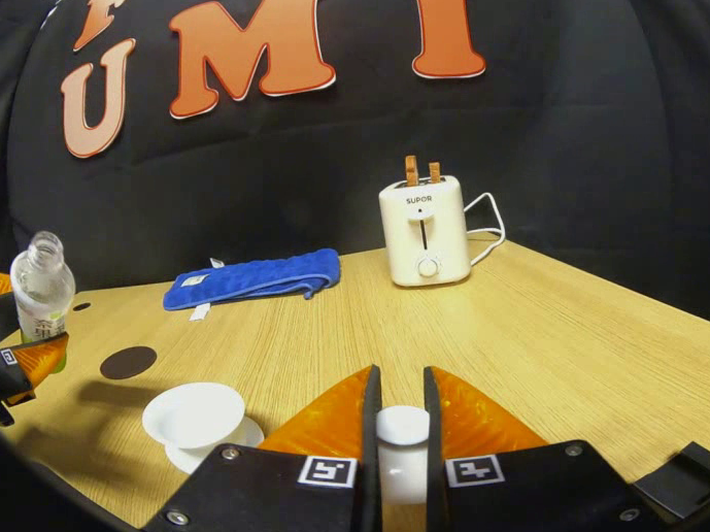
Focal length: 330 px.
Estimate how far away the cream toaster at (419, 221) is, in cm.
49.5
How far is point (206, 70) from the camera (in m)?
0.577
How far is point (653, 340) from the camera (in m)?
0.229
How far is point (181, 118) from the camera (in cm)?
59.4
